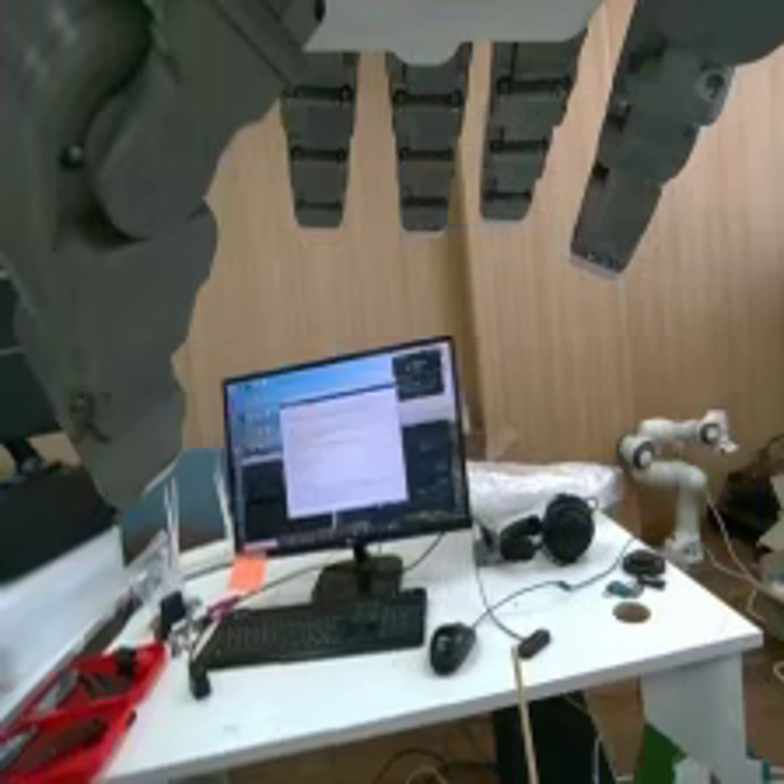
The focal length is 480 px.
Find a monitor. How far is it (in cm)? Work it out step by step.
Location: (358, 449)
Opposite edges: (228, 471), (462, 450)
Size in pixels = sqrt((462 - 228)**2 + (471 - 450)**2) = 235 px
Actual size ~ 53.7 cm
Distance from the camera = focal length * actual size / size in pixels = 480 * 53.7 / 235 = 109.7 cm
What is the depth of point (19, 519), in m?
1.048
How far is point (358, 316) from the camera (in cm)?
275.3
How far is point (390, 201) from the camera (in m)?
2.719
